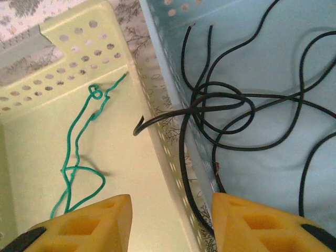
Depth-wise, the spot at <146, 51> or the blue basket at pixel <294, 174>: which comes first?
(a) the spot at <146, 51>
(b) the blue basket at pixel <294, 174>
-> b
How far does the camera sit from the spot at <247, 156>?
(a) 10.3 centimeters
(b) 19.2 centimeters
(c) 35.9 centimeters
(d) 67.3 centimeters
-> b
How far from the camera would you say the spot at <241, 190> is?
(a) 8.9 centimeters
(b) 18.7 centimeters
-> b
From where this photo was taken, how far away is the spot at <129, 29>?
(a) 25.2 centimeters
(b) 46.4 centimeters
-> a
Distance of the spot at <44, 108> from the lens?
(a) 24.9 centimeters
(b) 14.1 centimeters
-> a
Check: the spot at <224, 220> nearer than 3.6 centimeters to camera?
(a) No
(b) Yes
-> a
